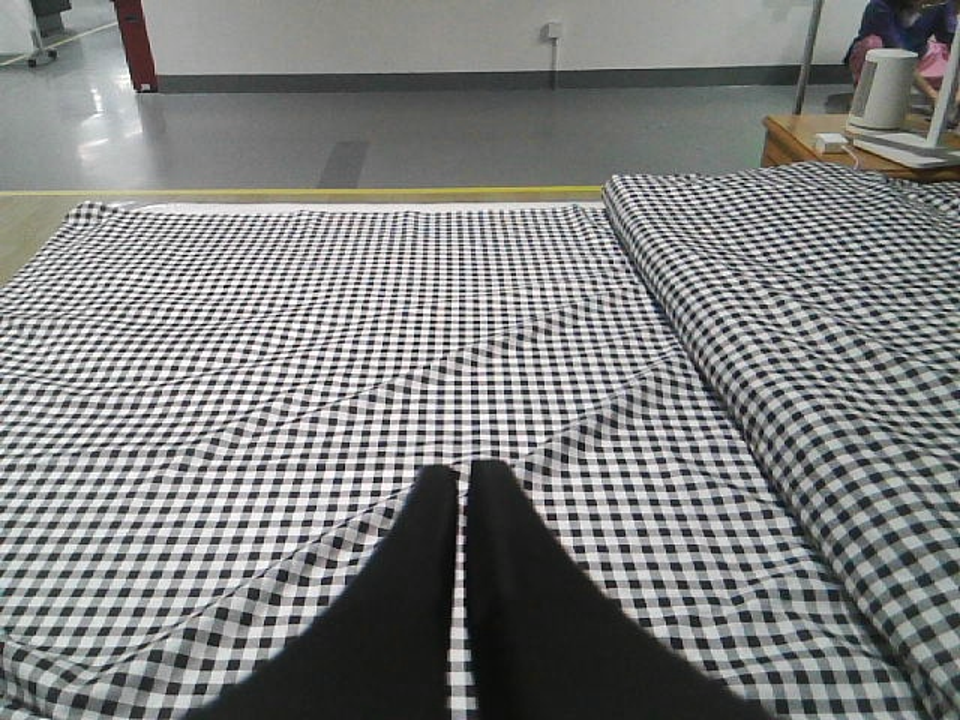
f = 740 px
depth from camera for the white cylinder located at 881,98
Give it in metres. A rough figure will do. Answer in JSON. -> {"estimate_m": 1.82}
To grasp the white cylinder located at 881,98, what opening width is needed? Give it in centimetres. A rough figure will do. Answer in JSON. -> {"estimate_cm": 12}
